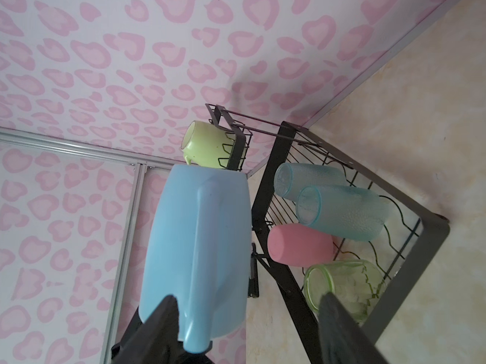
Input: Find the light-blue mug. Give the pixel, then the depth in centimetres.
Output: (196, 244), 13.7 cm
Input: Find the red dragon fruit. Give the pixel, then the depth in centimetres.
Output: not in this picture
Input: Where in the image can you see a green tumbler?
Output: (345, 281)
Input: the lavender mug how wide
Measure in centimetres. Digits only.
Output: no lavender mug in view
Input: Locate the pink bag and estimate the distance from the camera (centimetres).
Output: pink bag not found
Input: Locate a dish rack and estimate the distance from the camera (centimetres).
Output: (429, 236), 28.2 cm
Input: Where in the image can you see a pink cup?
Output: (299, 244)
